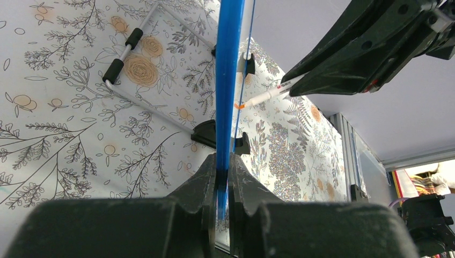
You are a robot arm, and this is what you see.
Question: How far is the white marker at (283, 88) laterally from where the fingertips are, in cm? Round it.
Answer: 6 to the right

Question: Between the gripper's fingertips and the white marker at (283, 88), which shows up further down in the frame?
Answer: the gripper's fingertips

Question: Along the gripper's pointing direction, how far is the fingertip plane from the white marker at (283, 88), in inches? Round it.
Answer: 4

